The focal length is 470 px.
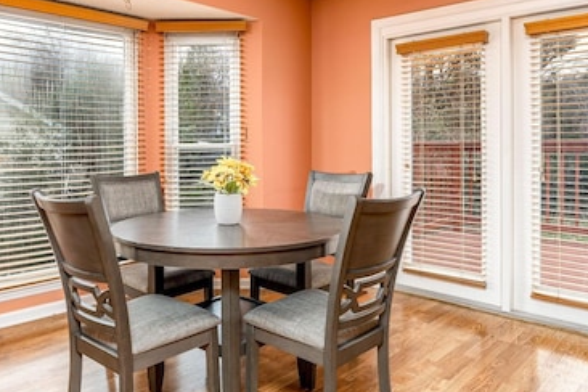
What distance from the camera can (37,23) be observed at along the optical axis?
3.00m

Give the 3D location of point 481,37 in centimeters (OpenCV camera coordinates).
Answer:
(130, -112, 328)

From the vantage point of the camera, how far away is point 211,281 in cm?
277

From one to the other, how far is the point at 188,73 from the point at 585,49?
2757 mm

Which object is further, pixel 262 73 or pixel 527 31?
pixel 262 73

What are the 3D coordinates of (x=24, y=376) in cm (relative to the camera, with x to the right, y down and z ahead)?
(-136, 90, 240)

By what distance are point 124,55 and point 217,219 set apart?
6.12 feet

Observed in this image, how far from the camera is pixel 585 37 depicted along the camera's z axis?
9.67ft

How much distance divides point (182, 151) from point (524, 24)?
2630 mm

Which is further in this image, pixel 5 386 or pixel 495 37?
pixel 495 37

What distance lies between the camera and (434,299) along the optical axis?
3733 mm

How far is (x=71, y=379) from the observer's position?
184cm

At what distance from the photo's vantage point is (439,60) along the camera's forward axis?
3555mm

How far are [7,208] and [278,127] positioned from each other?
208 centimetres

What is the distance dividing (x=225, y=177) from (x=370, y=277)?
3.06 feet

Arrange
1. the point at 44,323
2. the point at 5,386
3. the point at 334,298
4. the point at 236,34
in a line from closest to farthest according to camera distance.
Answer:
the point at 334,298 < the point at 5,386 < the point at 44,323 < the point at 236,34

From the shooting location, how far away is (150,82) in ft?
11.9

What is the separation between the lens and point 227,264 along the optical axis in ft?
5.97

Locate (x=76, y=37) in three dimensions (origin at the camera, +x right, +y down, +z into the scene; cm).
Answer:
(-156, -114, 320)

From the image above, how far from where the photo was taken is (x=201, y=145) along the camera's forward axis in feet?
12.3

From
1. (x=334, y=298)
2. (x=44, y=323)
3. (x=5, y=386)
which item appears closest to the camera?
(x=334, y=298)

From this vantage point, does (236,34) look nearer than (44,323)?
No

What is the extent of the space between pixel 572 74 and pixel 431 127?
98 centimetres
